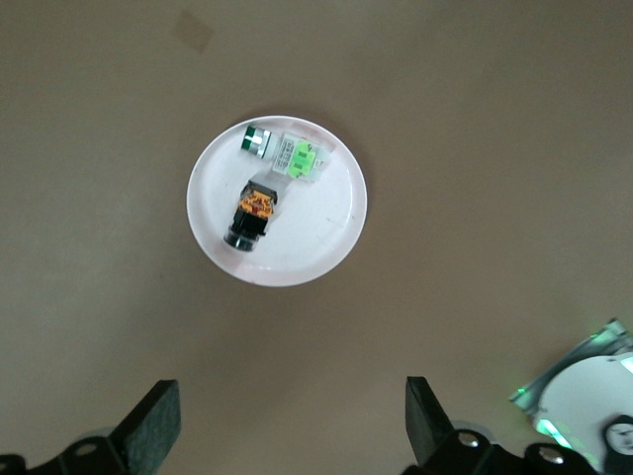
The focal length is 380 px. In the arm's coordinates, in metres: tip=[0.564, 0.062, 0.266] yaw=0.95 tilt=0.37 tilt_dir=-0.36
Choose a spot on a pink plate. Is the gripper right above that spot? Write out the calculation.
Pink plate: pixel (316, 228)
Going straight down, the gripper lands at: (283, 192)
Gap right in the image: about 0.035 m
Gap up in the image: about -0.044 m
Image right, in the arm's axes = (cos(yaw), sin(yaw)) = (cos(0.95), sin(0.95)) = (0.582, 0.813)
Image up, in the arm's axes = (-sin(yaw), cos(yaw)) = (-0.813, 0.582)
Move = gap right * image right + gap up * image up = 0.035 * (0.582, 0.813) + (-0.044) * (-0.813, 0.582) = (0.056, 0.003) m
Goal = tip + move = (0.564, 0.062) + (0.056, 0.003) = (0.620, 0.065) m
Length of the move = sqrt(0.056^2 + 0.003^2) = 0.056 m
Lined up (within 0.02 m)? 0.056 >= 0.02, so no
